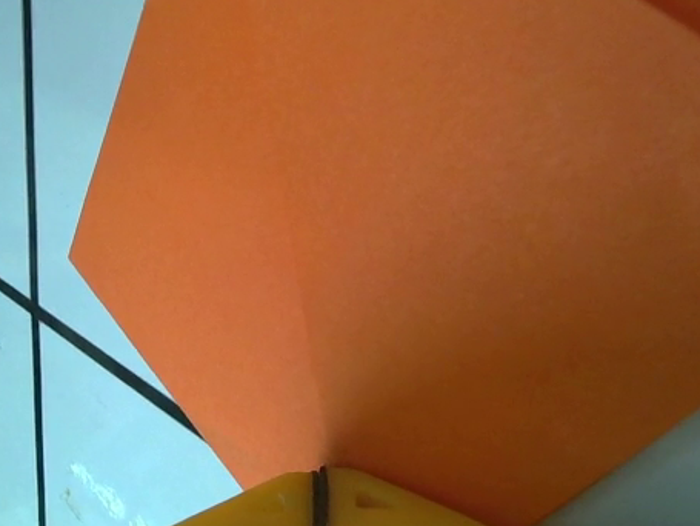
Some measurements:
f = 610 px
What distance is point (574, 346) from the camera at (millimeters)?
68
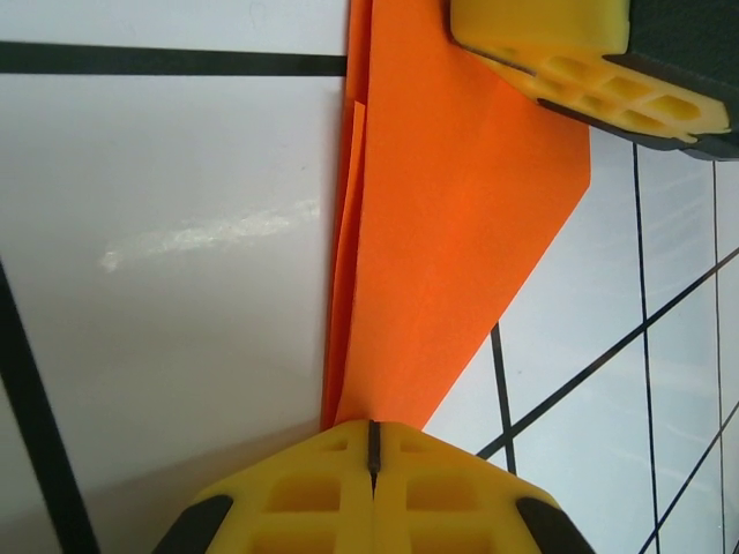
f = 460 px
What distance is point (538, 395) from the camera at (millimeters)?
141
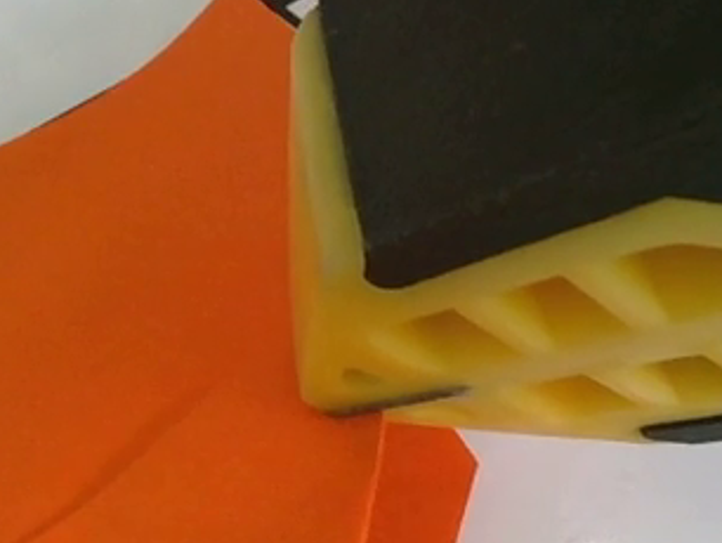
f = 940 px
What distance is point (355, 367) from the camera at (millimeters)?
91
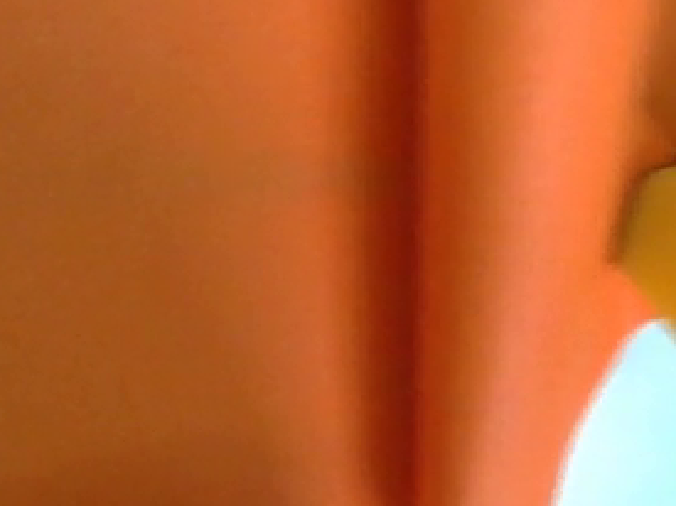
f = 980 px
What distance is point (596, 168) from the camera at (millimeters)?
121
